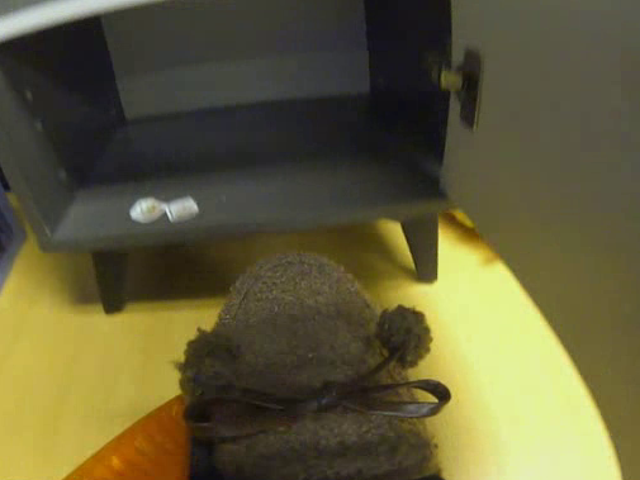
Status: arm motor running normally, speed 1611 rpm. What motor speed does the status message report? The reported motor speed is 1611 rpm.
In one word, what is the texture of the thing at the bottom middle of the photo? fuzzy
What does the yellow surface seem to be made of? wood or wood laminate
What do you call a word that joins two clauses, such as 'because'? a conjunction
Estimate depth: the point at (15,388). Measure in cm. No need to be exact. About 27 cm
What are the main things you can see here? open cabinet, brown item with a bow, small white item, table
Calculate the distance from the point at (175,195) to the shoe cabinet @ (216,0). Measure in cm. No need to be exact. About 32 cm
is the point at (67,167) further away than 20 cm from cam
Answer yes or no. Yes
